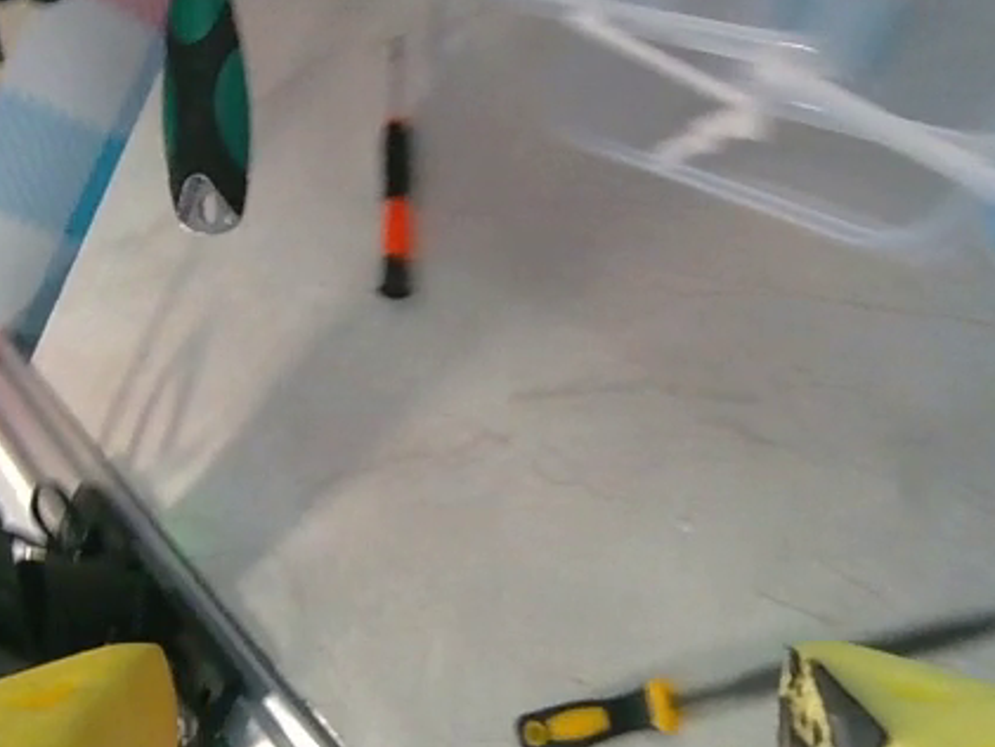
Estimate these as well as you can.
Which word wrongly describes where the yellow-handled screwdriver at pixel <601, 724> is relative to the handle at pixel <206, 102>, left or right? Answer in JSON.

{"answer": "left"}

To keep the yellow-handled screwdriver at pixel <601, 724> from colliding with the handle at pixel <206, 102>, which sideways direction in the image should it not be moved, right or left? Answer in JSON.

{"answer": "left"}

